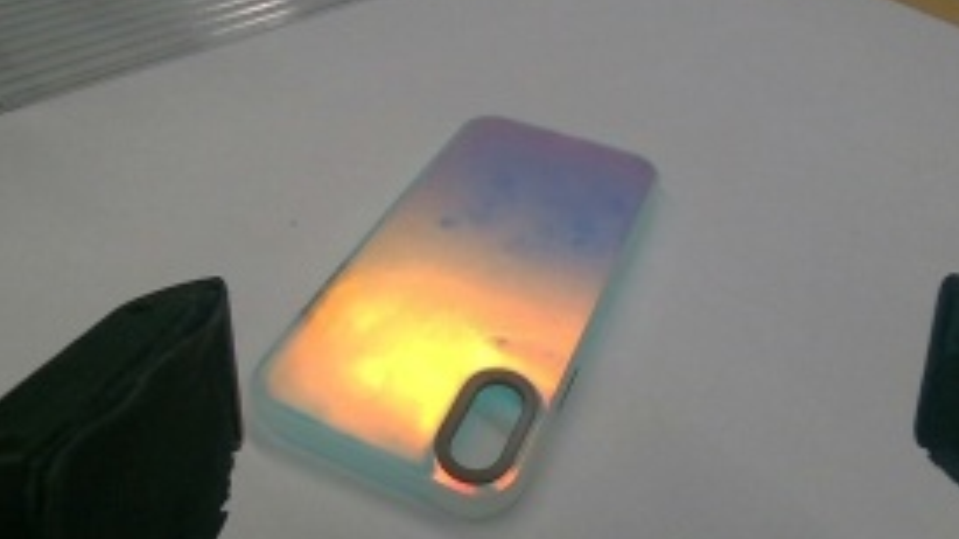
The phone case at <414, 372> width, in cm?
approx. 7.4 cm
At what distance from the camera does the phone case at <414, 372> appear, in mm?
approx. 200 mm
